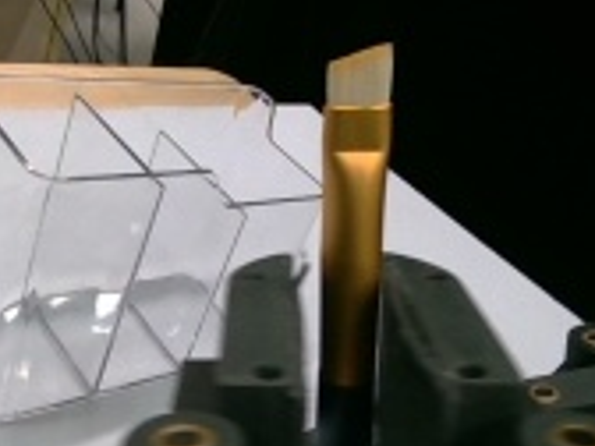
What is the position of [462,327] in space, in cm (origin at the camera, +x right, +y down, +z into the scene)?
(1.8, 1.1, 8.4)

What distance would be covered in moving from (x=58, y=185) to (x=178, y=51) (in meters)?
1.340

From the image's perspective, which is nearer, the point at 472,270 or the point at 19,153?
the point at 19,153

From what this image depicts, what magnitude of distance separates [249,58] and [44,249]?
1.220 m

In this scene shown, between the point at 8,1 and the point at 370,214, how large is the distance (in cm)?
178.9

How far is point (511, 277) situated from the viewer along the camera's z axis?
19.77 inches

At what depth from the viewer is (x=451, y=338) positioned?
81mm

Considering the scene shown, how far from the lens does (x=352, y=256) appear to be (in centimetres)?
9.6

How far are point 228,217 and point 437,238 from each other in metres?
0.272

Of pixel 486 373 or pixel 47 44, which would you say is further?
pixel 47 44

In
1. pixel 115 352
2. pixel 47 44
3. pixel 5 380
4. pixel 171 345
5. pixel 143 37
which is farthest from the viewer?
pixel 143 37

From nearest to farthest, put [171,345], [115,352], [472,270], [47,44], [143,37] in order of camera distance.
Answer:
1. [115,352]
2. [171,345]
3. [472,270]
4. [47,44]
5. [143,37]

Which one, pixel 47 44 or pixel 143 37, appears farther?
pixel 143 37

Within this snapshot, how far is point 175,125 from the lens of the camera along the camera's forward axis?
305mm

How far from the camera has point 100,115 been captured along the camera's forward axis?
28.0 centimetres

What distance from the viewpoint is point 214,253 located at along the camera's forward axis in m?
0.275

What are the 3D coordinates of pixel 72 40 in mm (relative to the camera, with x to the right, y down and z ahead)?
(-492, -397, 1682)

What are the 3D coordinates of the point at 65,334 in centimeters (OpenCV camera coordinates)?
(-7.7, 3.7, 25.0)

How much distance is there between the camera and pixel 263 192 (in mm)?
315

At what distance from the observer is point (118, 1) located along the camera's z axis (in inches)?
72.39

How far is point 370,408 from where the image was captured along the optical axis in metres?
0.094

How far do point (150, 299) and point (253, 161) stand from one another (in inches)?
3.26
